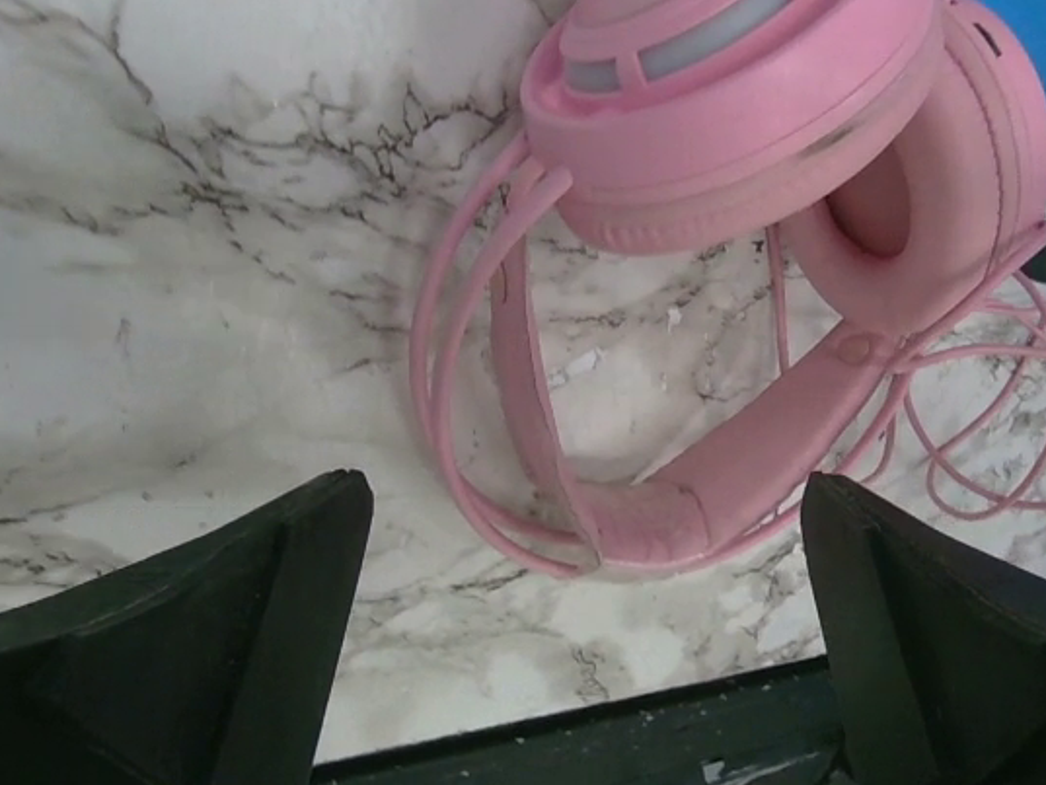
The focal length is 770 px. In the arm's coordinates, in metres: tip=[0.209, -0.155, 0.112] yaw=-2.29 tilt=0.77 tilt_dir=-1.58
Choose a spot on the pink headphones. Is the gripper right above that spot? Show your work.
Pink headphones: at (756, 71)
Going straight down, the gripper lands at: (390, 346)
Gap right in the image ~ 0.045 m
Gap up in the image ~ 0.075 m
Image right, in the arm's axes = (cos(yaw), sin(yaw)) = (cos(-2.29), sin(-2.29)) = (-0.659, -0.752)
Image up, in the arm's axes = (-sin(yaw), cos(yaw)) = (0.752, -0.659)
Move = gap right * image right + gap up * image up = 0.045 * (-0.659, -0.752) + 0.075 * (0.752, -0.659) = (0.027, -0.083) m
New position = tip + move = (0.209, -0.155) + (0.027, -0.083) = (0.236, -0.238) m
Length of the move = sqrt(0.027**2 + (-0.083)**2) = 0.087 m
Lined up (within 0.02 m)? 0.087 >= 0.02, so no
